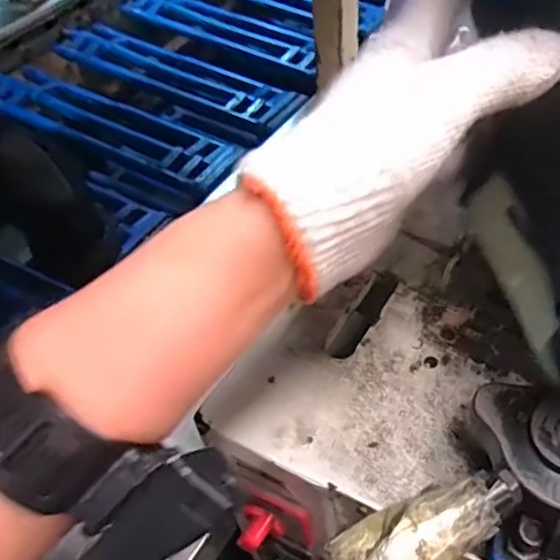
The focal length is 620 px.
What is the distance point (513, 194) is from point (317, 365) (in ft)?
0.559

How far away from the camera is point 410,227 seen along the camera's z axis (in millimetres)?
467

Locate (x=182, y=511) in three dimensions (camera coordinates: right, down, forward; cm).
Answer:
(-3.6, 8.9, 24.2)

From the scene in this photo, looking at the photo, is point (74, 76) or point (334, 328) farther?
point (74, 76)

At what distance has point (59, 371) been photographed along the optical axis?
24.1 centimetres

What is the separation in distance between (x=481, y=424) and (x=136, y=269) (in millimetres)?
172

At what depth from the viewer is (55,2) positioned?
40.86 inches

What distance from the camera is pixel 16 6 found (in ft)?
3.448

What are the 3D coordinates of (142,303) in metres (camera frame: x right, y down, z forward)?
(-0.048, 0.010, 0.241)

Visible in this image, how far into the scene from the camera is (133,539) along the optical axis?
0.251m

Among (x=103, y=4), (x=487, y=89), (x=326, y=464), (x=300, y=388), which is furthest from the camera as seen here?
(x=103, y=4)

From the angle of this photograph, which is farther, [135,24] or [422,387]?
[135,24]

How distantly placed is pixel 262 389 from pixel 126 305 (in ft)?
0.529

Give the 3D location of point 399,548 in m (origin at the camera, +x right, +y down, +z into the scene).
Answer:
(0.049, 0.112, 0.245)

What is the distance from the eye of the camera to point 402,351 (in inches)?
15.50

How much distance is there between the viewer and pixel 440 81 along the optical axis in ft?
0.745

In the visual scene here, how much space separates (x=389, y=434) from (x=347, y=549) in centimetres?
11.4

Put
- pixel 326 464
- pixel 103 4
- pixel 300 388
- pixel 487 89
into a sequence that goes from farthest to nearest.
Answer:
pixel 103 4
pixel 300 388
pixel 326 464
pixel 487 89

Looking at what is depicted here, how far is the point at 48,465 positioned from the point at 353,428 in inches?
7.08

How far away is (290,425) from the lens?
1.200 feet

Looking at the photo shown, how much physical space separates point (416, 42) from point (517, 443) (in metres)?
0.184

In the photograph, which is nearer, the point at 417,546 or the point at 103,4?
the point at 417,546

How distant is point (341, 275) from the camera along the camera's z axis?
0.252 meters
